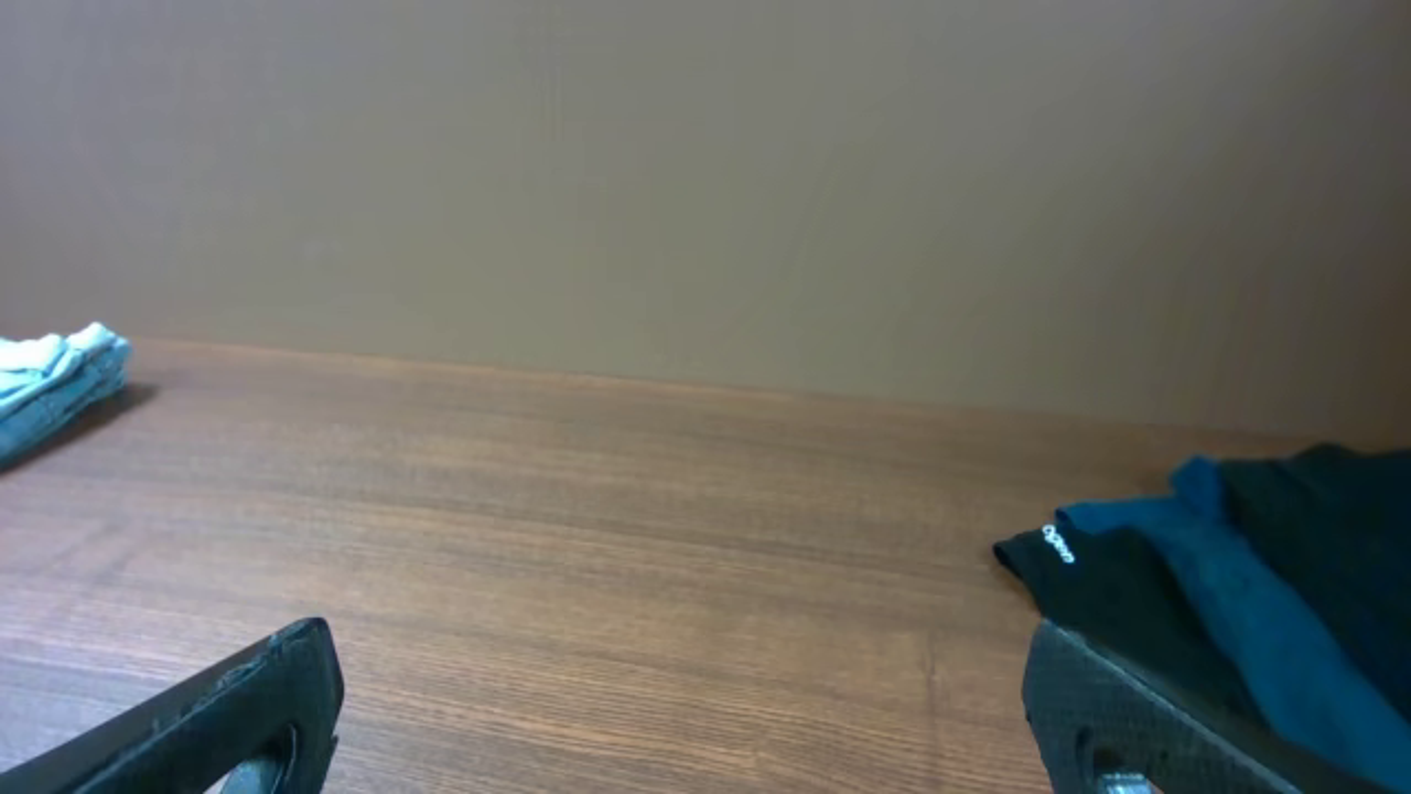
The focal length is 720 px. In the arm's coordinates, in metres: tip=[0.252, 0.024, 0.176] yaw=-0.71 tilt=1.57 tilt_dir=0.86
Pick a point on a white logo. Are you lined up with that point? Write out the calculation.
White logo: pixel (1050, 530)
Spot straight below the gripper: below the image
Error right in the image: about 0.210 m
Error up in the image: about 0.277 m
Image right, in the arm's axes = (cos(yaw), sin(yaw)) = (cos(-0.71), sin(-0.71)) = (0.758, -0.652)
Image up, in the arm's axes = (-sin(yaw), cos(yaw)) = (0.652, 0.758)
Move = error right * image right + error up * image up = 0.210 * (0.758, -0.652) + 0.277 * (0.652, 0.758) = (0.340, 0.073) m
Goal = tip + move = (0.252, 0.024) + (0.340, 0.073) = (0.592, 0.097) m
Length of the move = sqrt(0.340^2 + 0.073^2) = 0.348 m
Lined up (within 0.02 m)? 0.348 >= 0.02, so no
